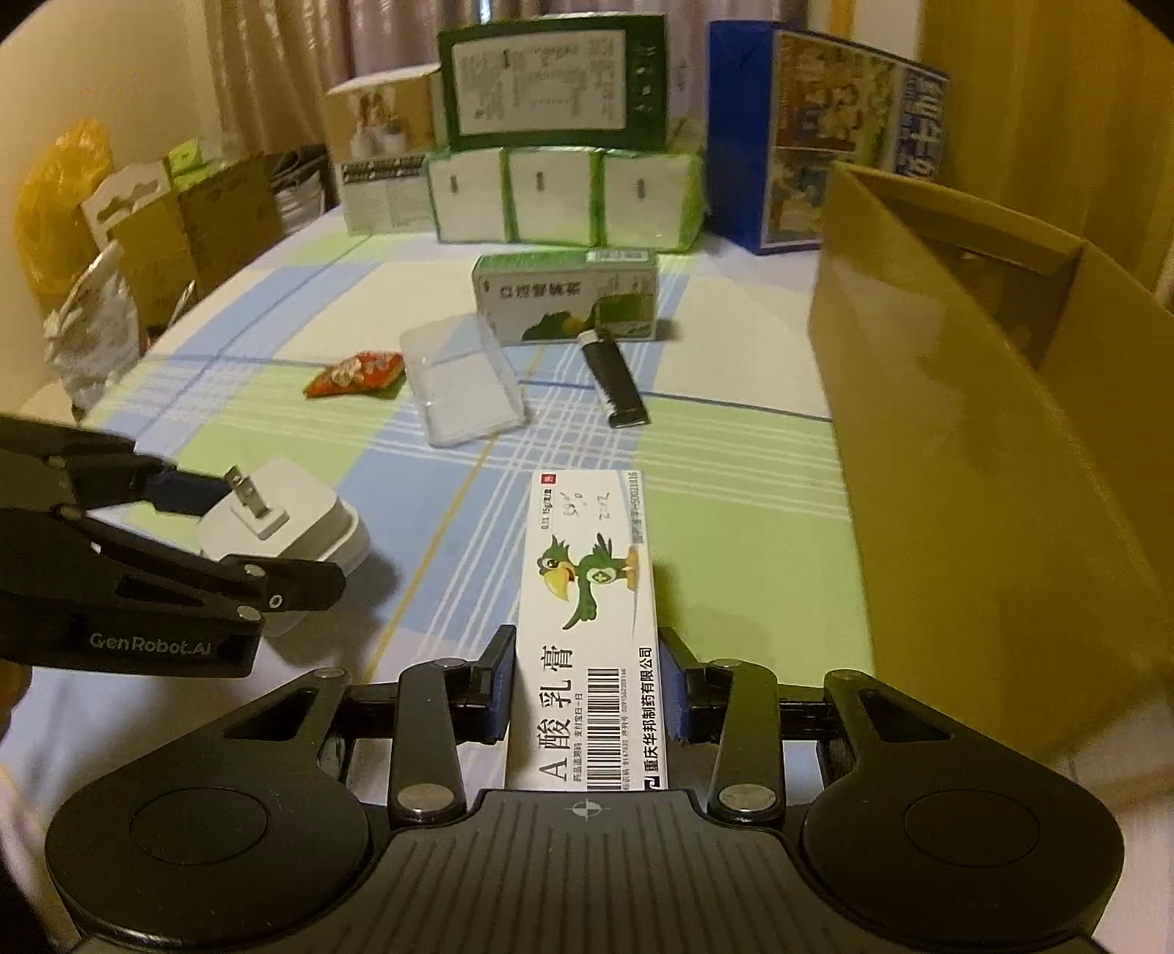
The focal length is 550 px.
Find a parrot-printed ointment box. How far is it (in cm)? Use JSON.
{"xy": [585, 720], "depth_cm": 11.8}
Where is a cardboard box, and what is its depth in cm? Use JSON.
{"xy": [797, 100], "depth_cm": 35.5}
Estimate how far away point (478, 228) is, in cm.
48.1
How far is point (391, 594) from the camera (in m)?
0.224
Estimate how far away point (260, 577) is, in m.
0.145
